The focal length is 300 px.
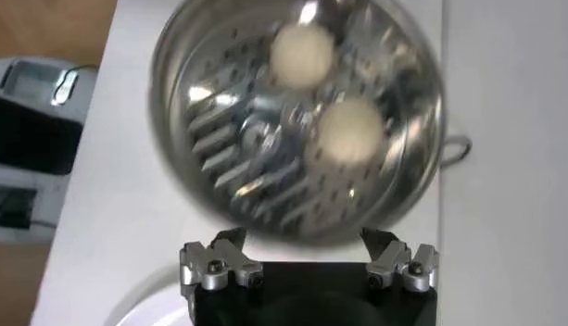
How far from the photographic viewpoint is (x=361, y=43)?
0.389m

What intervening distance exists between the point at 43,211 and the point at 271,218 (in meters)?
0.877

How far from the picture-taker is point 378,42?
373 millimetres

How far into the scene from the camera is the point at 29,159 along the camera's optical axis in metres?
0.848

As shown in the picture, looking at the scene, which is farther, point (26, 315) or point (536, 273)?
point (26, 315)

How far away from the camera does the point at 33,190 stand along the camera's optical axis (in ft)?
2.956

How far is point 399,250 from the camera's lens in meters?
0.172

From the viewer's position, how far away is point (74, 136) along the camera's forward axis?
90.5 centimetres

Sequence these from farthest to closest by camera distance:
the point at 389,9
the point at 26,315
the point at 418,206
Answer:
the point at 26,315, the point at 418,206, the point at 389,9

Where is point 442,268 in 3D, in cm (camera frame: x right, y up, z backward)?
(26.9, -17.8, -50.7)

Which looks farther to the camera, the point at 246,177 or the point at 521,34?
the point at 521,34

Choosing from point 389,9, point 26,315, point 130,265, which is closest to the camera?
point 389,9

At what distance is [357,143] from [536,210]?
1.542 feet

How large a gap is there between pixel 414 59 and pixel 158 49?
264 mm

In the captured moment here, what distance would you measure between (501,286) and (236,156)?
51.7cm

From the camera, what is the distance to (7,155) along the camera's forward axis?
0.806m

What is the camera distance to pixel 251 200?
345 millimetres

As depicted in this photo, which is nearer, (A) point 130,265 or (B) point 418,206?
(A) point 130,265

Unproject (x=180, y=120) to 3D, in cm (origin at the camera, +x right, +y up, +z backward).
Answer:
(-11.5, 4.7, -33.8)

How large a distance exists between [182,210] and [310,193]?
220 millimetres

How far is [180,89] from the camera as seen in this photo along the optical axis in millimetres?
339

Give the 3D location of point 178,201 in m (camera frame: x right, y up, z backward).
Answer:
(-0.161, -0.059, -0.467)

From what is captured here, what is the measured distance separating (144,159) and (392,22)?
0.394m
